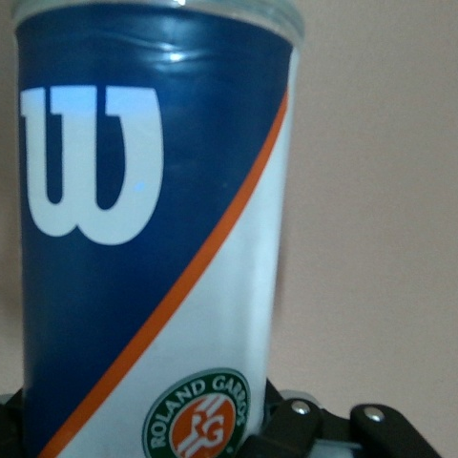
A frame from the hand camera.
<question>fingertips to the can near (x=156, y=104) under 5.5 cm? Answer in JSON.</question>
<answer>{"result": false}</answer>
